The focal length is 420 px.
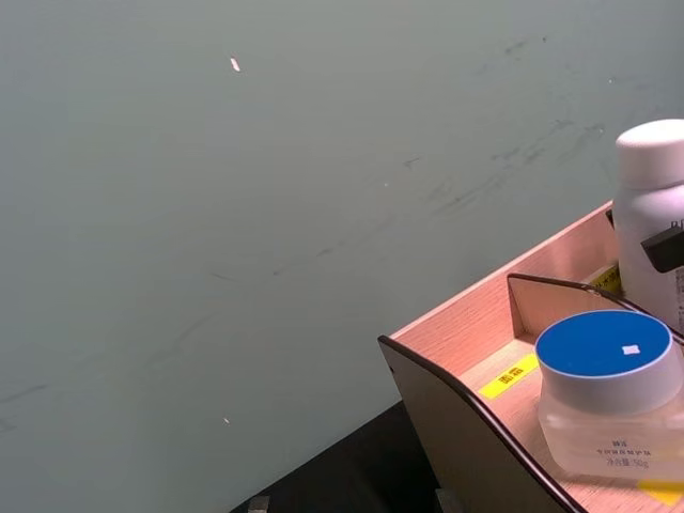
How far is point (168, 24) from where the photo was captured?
32.2 centimetres

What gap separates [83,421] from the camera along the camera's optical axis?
0.340 metres

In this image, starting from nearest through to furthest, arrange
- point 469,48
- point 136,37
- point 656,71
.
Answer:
point 136,37 < point 469,48 < point 656,71

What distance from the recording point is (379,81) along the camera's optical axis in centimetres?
38.5

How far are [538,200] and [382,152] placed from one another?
19.4 centimetres

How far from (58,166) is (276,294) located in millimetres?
196

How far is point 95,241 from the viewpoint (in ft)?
1.071

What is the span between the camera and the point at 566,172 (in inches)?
18.54

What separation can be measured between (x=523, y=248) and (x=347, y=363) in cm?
23.1

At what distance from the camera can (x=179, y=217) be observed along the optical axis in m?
0.344

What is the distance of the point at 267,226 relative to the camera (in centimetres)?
36.9

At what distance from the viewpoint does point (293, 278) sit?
1.257 feet

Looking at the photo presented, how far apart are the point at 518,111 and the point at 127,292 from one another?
0.413 m

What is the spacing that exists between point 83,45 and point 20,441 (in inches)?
12.12

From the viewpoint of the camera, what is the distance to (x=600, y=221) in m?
0.349

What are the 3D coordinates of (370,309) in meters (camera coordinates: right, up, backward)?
(0.026, -0.058, -0.412)

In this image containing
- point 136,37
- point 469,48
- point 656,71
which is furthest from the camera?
point 656,71

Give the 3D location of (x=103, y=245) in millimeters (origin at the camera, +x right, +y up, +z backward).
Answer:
(-189, 4, -329)

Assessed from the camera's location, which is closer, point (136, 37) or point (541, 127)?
point (136, 37)

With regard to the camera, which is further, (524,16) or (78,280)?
(524,16)

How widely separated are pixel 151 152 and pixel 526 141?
1.207ft

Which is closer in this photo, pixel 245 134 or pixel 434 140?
pixel 245 134

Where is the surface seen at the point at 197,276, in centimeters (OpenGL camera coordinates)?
(-12.4, -2.2, -35.5)
